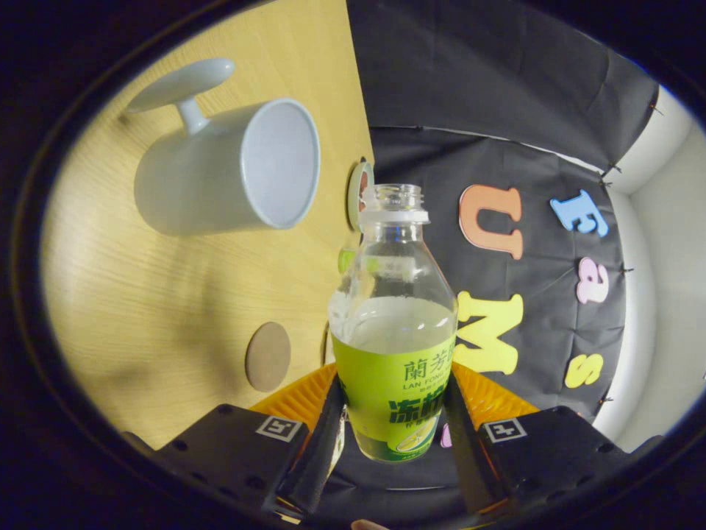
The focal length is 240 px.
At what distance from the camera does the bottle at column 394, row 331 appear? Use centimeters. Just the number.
8.8
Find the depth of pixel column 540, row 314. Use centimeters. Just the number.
66.6
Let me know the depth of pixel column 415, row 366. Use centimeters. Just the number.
8.7
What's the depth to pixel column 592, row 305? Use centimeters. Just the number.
62.2
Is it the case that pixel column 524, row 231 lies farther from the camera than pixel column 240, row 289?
yes
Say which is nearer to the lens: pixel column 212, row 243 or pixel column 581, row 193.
pixel column 212, row 243
